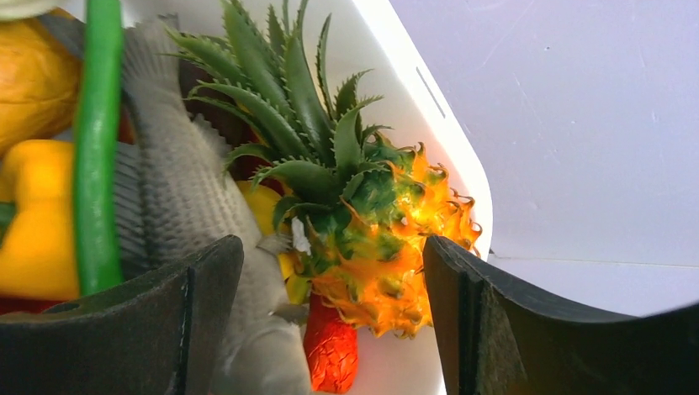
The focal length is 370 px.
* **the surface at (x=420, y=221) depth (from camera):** 16.7 cm
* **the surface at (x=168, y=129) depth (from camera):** 15.9 cm
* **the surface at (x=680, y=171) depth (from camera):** 31.2 cm
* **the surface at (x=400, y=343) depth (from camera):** 22.1 cm
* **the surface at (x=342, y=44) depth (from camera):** 18.4 cm
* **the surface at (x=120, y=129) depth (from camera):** 15.4 cm
